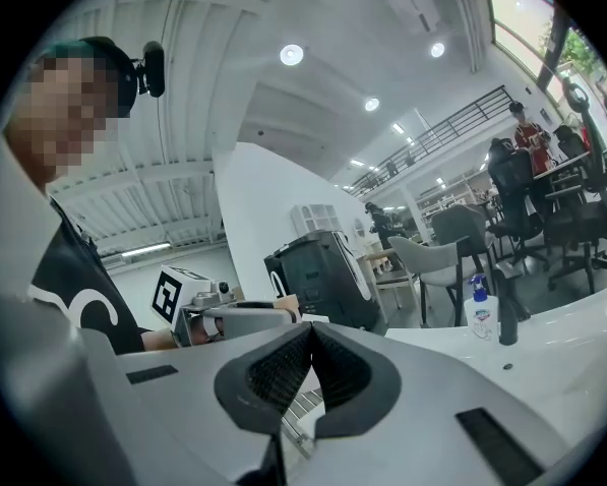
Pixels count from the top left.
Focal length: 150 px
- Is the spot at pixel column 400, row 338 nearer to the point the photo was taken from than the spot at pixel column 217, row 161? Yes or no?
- Yes.
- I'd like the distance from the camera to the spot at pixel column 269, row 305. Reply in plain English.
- In this image, the depth of the spot at pixel column 269, row 305 is roughly 0.19 m.
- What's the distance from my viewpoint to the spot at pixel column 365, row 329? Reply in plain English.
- The camera's distance to the spot at pixel column 365, row 329 comes out to 1.19 m.
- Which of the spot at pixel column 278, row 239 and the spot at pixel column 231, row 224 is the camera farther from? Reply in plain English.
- Of the spot at pixel column 278, row 239 and the spot at pixel column 231, row 224, the one with the larger depth is the spot at pixel column 278, row 239.
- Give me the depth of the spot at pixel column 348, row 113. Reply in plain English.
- Measured from the camera, the spot at pixel column 348, row 113 is 4.59 m away.
